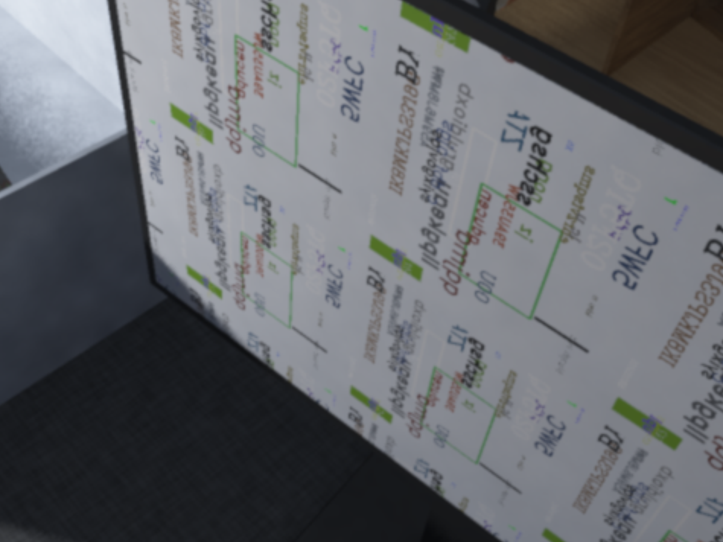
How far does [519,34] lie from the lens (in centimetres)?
34.4

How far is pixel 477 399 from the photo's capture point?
50.9 cm

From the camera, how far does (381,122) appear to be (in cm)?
42.1

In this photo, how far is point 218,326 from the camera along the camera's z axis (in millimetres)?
676

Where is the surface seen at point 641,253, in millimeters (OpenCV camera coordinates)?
(114, -7, 365)

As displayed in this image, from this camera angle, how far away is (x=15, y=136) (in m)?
0.99

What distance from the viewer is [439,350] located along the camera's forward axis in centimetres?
50.5

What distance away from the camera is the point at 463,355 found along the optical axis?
1.614ft

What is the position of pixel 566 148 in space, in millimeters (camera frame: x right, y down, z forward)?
(82, -49, 357)

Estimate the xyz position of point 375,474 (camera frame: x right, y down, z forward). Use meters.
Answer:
(0.012, 0.168, 0.766)

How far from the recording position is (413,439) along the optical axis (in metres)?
0.59

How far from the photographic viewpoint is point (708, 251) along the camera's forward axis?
342mm
